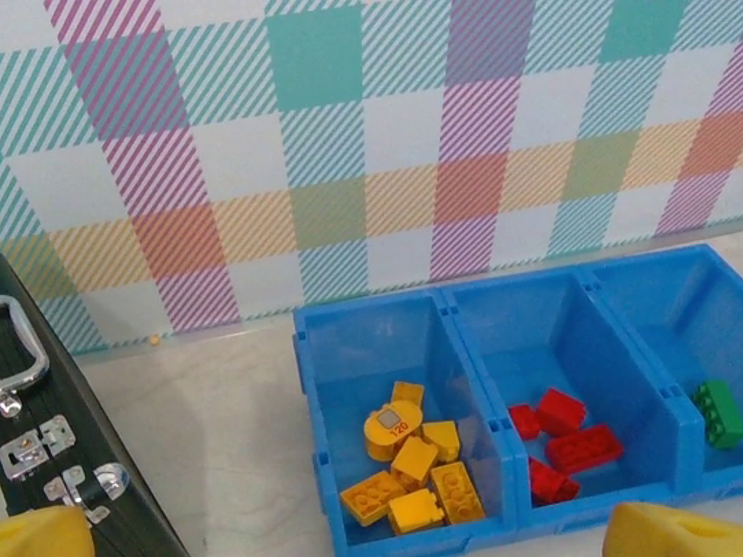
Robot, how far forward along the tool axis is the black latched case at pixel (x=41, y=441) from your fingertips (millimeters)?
198 millimeters
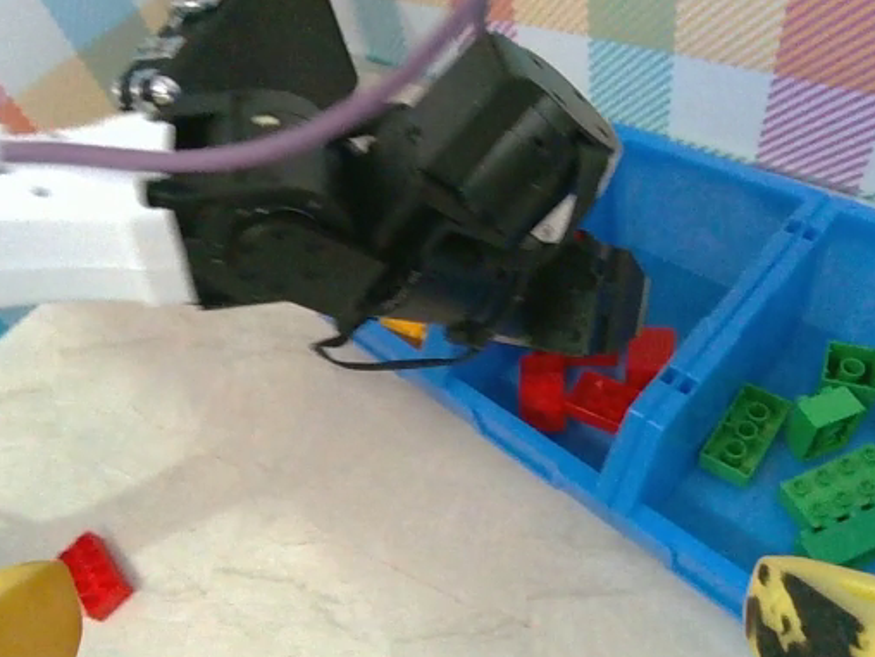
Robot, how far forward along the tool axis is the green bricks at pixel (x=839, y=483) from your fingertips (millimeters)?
262 millimeters
